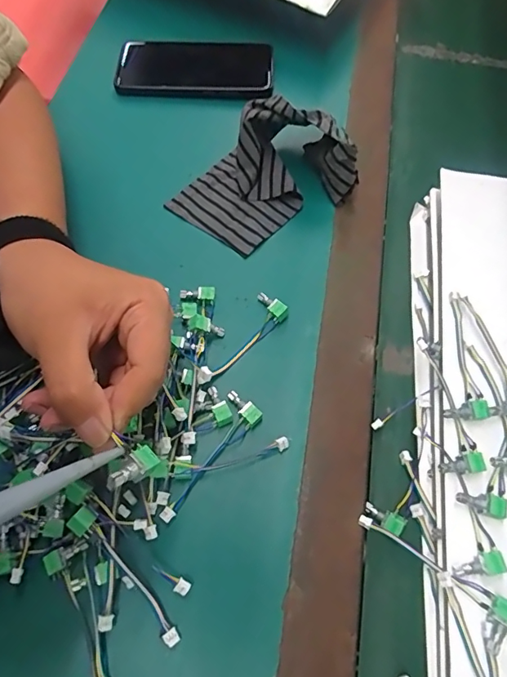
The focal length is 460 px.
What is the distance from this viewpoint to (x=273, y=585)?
0.29 metres

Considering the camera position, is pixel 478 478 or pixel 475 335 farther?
pixel 475 335

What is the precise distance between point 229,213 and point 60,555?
11.65 inches

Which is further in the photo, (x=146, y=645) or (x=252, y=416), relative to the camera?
(x=252, y=416)

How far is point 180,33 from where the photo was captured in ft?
1.75

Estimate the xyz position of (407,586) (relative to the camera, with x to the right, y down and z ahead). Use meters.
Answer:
(0.102, 0.164, 0.306)

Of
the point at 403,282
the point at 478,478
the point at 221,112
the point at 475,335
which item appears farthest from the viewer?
the point at 221,112

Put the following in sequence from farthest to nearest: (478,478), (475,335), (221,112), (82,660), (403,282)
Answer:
(221,112) > (403,282) > (475,335) > (478,478) > (82,660)

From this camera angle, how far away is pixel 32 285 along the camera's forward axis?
0.25m

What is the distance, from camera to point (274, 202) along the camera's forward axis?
424 millimetres

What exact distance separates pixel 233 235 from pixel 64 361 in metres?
0.23

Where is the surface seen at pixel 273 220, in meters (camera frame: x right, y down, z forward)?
(0.018, -0.106, 0.418)

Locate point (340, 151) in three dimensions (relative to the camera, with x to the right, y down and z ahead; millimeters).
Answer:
(74, -158, 392)

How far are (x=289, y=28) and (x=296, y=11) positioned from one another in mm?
17

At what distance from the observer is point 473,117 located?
53.1 cm

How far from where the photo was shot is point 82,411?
8.64 inches

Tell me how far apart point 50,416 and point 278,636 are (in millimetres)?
185

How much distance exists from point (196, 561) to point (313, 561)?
0.07 m

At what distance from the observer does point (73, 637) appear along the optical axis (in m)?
0.27

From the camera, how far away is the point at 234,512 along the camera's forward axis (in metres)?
0.31

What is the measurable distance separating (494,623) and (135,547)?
0.21 meters

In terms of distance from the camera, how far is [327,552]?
0.965ft
